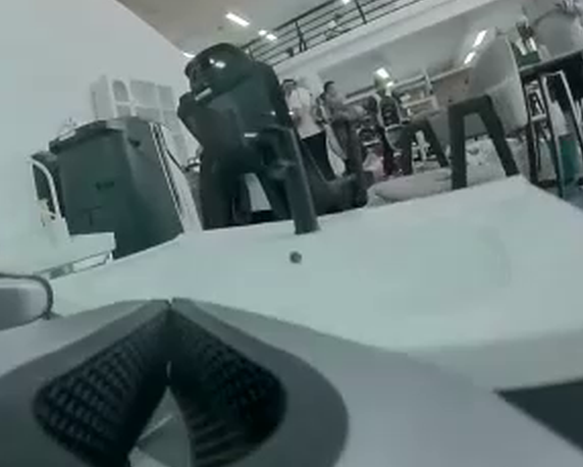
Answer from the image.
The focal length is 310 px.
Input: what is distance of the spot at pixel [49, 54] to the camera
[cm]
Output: 183.3 centimetres
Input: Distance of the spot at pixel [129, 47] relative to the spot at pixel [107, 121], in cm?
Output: 239.7 centimetres
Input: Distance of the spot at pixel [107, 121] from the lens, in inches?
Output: 47.8 inches
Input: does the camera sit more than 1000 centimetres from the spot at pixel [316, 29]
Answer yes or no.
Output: no
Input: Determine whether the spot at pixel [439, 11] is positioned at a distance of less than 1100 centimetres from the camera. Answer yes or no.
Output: yes
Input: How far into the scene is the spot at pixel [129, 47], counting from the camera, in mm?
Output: 2752 millimetres
